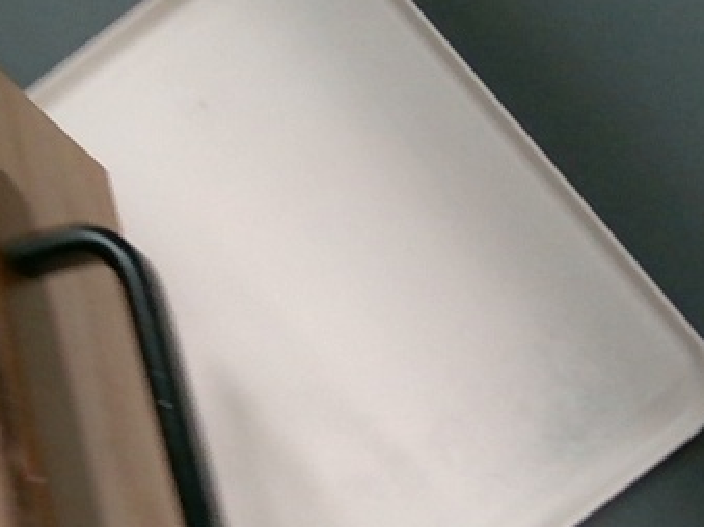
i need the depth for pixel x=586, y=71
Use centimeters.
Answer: 46.5 centimeters
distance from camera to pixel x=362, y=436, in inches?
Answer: 17.1 inches
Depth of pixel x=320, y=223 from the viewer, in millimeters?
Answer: 461 millimeters
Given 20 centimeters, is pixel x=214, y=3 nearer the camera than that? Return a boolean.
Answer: False
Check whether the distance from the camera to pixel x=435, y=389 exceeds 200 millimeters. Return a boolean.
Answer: True
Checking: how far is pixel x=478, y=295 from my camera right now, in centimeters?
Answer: 44.4 centimeters
